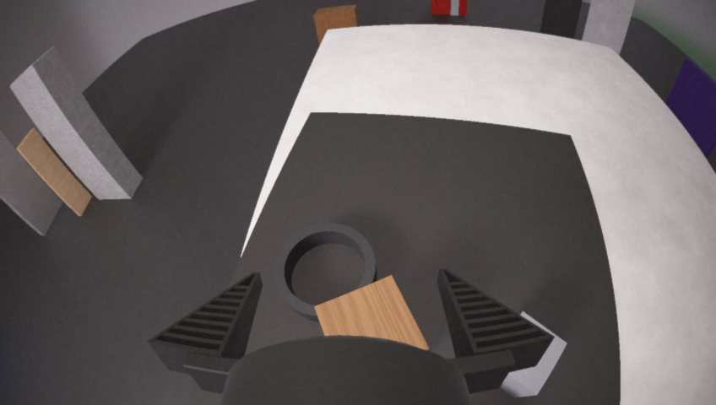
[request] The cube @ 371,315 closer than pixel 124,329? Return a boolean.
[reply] true
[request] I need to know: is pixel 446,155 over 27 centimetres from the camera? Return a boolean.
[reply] true
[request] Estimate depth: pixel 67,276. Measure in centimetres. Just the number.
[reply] 104
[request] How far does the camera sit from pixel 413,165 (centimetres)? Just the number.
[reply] 36
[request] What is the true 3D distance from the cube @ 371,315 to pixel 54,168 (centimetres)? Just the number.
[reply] 196
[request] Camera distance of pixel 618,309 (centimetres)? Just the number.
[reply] 22
